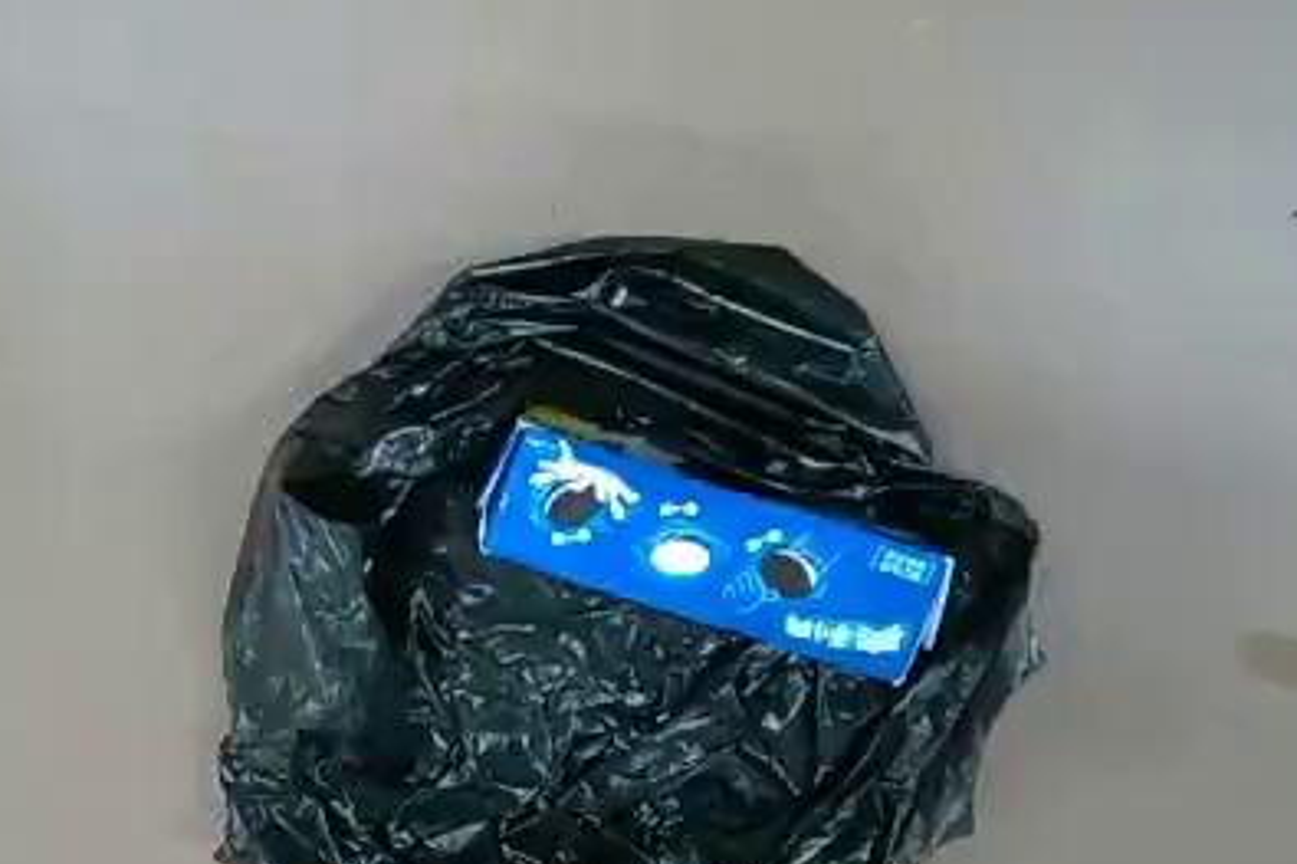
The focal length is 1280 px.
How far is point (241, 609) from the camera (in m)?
0.519
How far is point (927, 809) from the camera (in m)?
0.524
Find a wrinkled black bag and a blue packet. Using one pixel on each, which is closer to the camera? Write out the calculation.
Wrinkled black bag: pixel (592, 842), depth ≈ 57.9 cm
Blue packet: pixel (576, 507), depth ≈ 47.5 cm
Depths: 47.5 < 57.9
Closer: blue packet
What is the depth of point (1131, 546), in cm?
54.9
